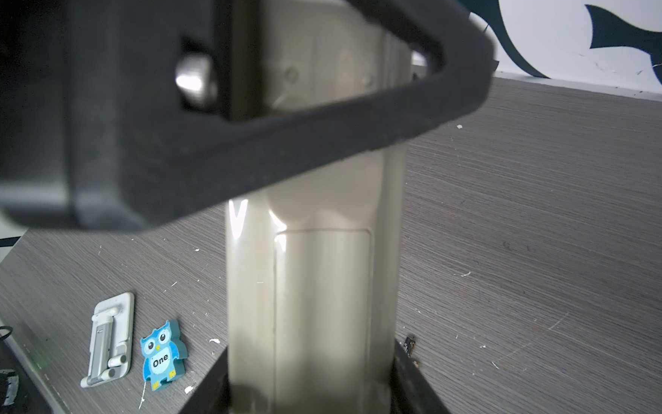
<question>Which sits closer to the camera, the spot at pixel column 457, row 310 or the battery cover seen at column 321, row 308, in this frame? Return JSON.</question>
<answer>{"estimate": "battery cover seen at column 321, row 308"}</answer>
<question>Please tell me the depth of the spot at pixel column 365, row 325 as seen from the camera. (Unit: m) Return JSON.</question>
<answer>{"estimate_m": 0.066}</answer>
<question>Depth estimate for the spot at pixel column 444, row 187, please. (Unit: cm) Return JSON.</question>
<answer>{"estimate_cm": 36.9}</answer>
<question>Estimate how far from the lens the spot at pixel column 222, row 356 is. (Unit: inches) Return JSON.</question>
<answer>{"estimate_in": 3.1}</answer>
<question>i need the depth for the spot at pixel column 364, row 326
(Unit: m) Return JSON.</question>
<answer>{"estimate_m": 0.066}</answer>
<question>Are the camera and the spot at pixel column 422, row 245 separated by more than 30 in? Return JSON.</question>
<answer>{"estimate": false}</answer>
